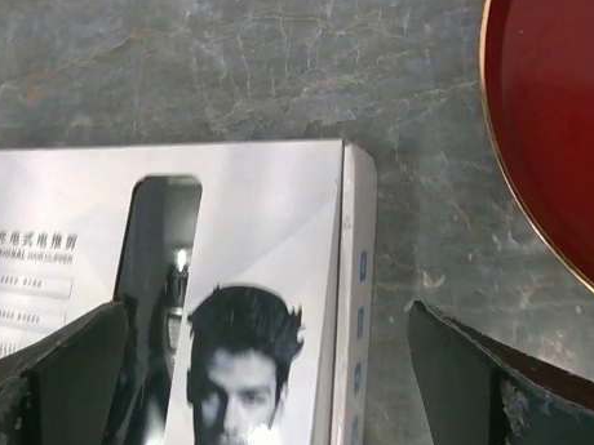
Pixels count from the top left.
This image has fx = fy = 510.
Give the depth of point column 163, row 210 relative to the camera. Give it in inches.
about 10.5 inches

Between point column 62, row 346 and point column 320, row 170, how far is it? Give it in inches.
about 6.3 inches

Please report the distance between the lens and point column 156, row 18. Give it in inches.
about 13.9 inches

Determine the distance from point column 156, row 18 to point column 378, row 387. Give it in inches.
about 11.3 inches

